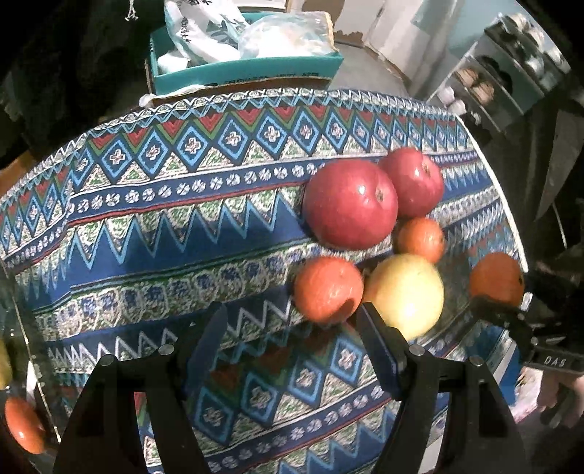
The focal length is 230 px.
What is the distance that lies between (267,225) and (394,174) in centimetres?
11.9

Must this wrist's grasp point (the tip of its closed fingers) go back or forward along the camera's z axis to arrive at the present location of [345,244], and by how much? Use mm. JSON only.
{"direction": "forward", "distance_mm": 24}

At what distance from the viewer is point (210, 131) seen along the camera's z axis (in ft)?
0.566

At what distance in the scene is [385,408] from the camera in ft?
0.461

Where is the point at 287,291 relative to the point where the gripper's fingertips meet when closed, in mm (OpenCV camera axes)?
(-2, -1, 32)

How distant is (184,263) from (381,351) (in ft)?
0.432

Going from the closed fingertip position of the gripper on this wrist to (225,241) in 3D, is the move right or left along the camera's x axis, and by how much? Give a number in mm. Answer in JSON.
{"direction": "left", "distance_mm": 48}

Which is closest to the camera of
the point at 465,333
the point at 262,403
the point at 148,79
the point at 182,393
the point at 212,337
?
the point at 182,393

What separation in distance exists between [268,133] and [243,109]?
0.114ft

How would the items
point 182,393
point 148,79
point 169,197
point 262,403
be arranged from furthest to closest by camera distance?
1. point 148,79
2. point 169,197
3. point 262,403
4. point 182,393

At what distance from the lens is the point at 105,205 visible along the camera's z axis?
0.124 m

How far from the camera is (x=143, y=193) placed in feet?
0.471

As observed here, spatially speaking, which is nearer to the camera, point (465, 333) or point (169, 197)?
point (169, 197)

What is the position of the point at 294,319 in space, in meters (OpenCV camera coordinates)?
(0.003, 0.054, 0.157)

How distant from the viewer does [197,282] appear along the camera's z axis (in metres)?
0.142

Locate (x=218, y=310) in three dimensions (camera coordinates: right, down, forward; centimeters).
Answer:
(-3.6, 3.2, 10.5)

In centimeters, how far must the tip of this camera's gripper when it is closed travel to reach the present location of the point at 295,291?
1.0

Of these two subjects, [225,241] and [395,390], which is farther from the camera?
[225,241]

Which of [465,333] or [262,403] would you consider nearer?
[262,403]

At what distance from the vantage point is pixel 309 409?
13.4cm

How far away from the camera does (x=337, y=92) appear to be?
21.3 cm

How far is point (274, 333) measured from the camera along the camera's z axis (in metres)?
0.150

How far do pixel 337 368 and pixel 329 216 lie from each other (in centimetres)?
11.6

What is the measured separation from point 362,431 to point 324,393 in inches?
2.13

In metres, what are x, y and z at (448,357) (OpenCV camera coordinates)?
(0.162, 0.115, 0.166)

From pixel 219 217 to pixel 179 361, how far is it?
0.115 metres

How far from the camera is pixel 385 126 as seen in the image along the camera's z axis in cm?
24.0
